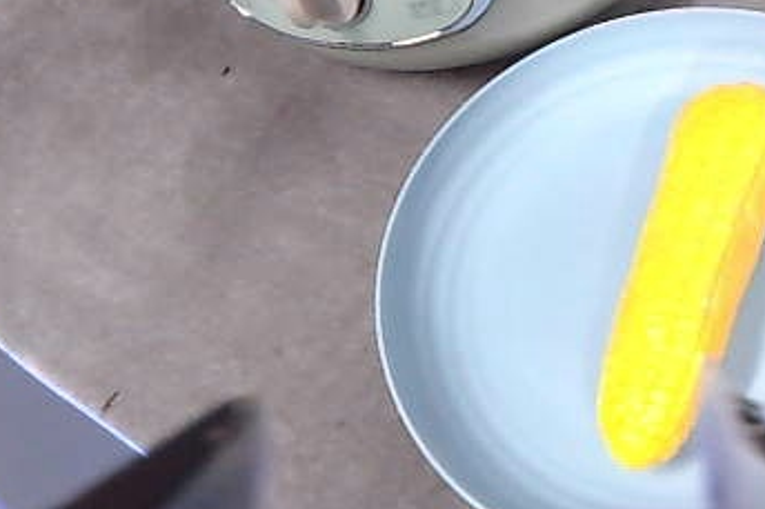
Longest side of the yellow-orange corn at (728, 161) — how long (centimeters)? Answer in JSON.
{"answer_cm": 13.0}
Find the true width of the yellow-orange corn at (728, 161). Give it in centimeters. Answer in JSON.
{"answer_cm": 3.8}
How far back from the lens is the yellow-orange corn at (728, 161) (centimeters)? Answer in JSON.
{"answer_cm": 31.9}
